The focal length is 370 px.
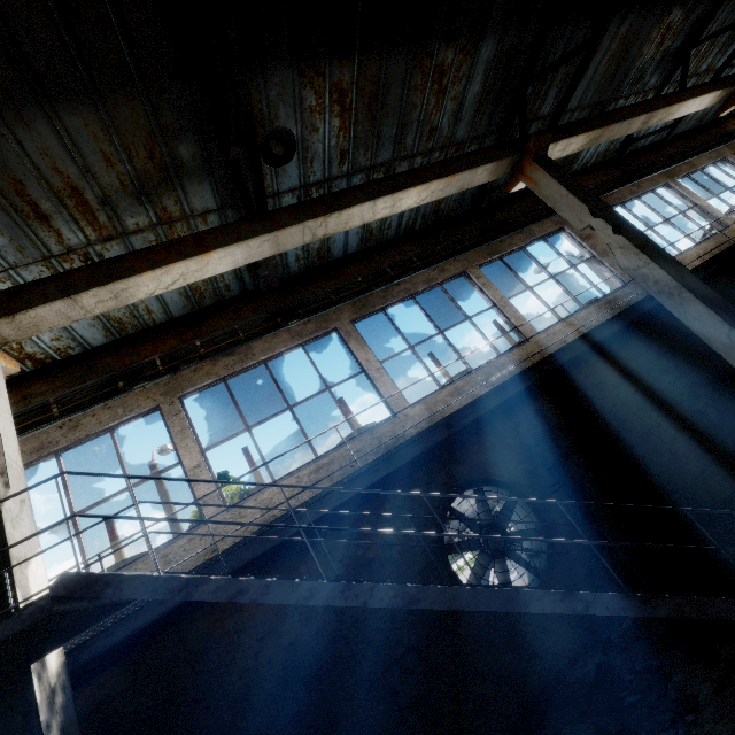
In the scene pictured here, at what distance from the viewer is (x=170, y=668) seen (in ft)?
18.0

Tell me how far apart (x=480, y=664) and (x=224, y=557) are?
466 centimetres

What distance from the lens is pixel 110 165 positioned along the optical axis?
17.9 ft

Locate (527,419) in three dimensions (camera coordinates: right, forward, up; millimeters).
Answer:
(3539, 8117, -1154)

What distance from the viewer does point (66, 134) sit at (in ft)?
16.1

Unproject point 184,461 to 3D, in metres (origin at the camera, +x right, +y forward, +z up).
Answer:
(-3.44, 6.91, -1.76)

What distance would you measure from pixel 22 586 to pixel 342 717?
15.4ft

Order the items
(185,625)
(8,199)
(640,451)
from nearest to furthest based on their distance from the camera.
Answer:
(8,199)
(185,625)
(640,451)

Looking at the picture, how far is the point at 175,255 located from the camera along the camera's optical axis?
5.32 metres

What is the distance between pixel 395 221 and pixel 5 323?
27.0ft

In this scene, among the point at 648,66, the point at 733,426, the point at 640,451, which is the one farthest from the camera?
the point at 648,66

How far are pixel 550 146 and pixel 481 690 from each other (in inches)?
408

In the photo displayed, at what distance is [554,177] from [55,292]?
8666 millimetres

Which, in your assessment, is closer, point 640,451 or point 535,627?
point 535,627

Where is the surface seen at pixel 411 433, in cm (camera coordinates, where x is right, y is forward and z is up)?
(92, 766, -138)

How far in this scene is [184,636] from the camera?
5672mm

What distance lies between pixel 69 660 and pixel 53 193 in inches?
233

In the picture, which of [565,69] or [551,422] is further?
[565,69]

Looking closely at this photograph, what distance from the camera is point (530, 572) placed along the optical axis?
6602 millimetres

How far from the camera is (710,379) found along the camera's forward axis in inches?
363

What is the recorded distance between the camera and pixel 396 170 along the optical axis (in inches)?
336

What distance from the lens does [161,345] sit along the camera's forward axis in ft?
26.3

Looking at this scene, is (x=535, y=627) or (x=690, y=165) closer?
(x=535, y=627)
